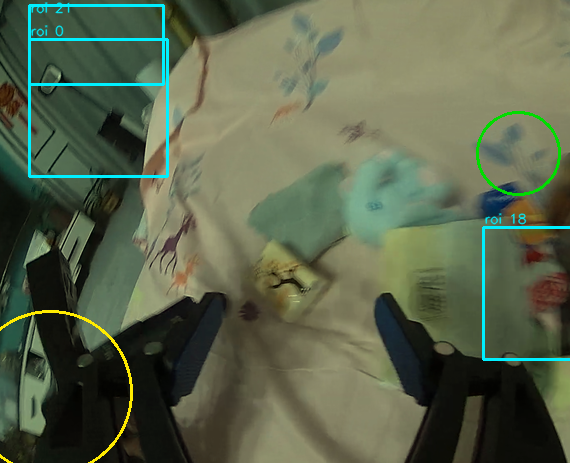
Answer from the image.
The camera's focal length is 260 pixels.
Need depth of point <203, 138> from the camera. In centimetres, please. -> 56.1 cm
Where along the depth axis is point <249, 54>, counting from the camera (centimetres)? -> 45.9 cm
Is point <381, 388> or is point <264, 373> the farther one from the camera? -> point <264, 373>
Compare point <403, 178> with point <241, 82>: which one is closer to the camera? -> point <403, 178>
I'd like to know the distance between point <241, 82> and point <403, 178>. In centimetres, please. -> 47.7 cm
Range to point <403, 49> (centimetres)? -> 31.3 cm
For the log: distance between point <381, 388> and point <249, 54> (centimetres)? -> 61.0 cm
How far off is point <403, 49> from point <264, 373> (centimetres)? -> 49.8 cm
